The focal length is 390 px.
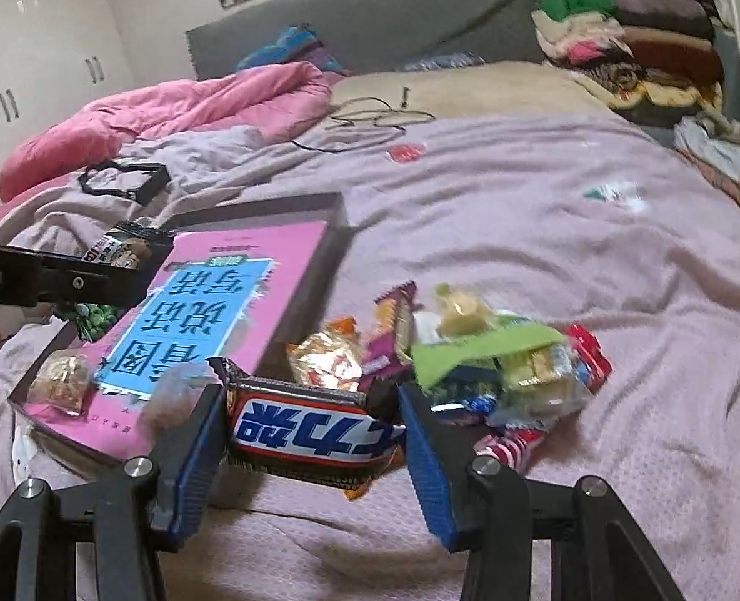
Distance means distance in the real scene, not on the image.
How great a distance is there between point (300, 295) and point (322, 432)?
0.556ft

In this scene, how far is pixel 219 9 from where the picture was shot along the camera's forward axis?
1.88 meters

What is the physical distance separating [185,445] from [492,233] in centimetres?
29.2

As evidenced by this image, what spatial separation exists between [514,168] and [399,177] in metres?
0.14

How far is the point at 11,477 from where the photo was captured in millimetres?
197

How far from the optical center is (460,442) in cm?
8.8

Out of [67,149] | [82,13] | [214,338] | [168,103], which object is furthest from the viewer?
[82,13]

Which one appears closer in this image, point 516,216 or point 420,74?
point 516,216

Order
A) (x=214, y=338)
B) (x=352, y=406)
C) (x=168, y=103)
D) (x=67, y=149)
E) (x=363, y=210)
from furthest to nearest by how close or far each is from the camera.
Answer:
1. (x=168, y=103)
2. (x=67, y=149)
3. (x=363, y=210)
4. (x=214, y=338)
5. (x=352, y=406)

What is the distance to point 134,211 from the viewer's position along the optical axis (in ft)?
1.50

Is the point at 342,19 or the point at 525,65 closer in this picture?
the point at 525,65

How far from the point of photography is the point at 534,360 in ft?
0.53

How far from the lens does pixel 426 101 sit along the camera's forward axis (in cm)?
90.8

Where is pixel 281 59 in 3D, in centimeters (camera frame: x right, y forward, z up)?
(-44.5, 177.5, 133.8)

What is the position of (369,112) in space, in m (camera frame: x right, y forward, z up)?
(0.010, 0.894, 0.477)

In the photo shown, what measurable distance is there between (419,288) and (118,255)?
0.644 feet

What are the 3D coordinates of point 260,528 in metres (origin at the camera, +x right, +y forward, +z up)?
(-0.050, 0.160, -0.113)

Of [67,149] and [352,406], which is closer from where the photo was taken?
[352,406]

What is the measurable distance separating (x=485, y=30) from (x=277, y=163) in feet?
5.66

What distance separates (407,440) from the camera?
10.2cm

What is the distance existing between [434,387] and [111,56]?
327.5 centimetres

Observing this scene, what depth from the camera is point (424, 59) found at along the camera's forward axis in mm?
1727

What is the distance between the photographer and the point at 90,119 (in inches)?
27.33
